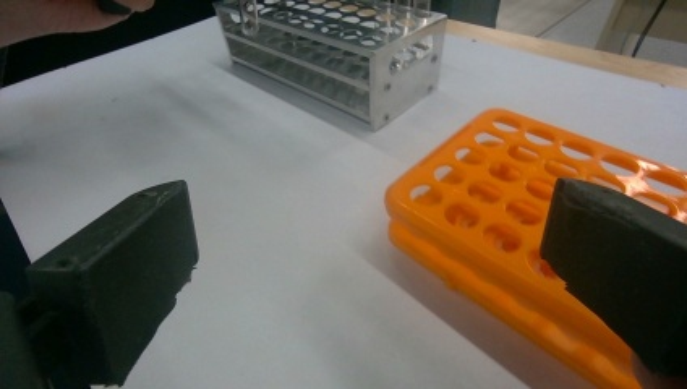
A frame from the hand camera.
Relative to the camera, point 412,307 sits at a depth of 19.9 cm.
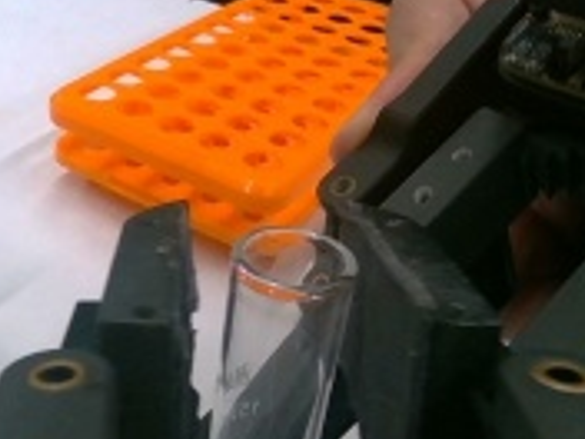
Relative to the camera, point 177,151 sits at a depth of 30.3 cm.
